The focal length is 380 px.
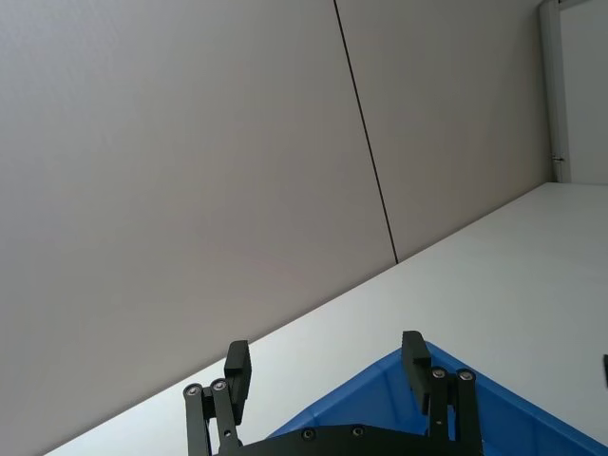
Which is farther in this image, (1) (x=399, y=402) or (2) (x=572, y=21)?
(2) (x=572, y=21)

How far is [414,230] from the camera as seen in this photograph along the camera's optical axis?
0.67 meters

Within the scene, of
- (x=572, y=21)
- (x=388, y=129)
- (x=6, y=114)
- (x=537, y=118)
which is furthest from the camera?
(x=537, y=118)

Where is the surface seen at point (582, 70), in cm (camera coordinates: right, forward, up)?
(50.2, 67.1, 27.5)

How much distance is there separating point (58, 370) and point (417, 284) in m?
0.49

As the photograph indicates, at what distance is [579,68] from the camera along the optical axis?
0.68m

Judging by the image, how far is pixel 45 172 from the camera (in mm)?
409

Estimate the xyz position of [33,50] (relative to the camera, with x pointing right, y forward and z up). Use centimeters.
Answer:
(-29.0, 39.5, 18.3)

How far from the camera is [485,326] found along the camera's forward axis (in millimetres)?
450

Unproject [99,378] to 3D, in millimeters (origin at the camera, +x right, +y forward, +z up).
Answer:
(-258, 464, -195)

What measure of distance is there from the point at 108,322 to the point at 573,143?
2.846 ft

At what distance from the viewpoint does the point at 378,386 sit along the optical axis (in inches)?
12.92

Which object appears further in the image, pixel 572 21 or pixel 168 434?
pixel 572 21

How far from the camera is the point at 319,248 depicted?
58.6 centimetres

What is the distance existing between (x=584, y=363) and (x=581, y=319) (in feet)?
0.24

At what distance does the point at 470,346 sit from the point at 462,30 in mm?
523

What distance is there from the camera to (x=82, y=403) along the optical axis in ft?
1.50

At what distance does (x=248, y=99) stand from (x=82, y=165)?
0.22 metres

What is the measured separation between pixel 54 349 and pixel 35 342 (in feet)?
0.07

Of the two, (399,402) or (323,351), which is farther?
(323,351)

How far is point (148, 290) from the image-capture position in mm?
475

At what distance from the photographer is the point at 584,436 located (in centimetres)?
23.2

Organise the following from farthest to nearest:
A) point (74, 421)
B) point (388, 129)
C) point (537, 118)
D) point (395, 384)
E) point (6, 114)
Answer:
point (537, 118), point (388, 129), point (74, 421), point (6, 114), point (395, 384)
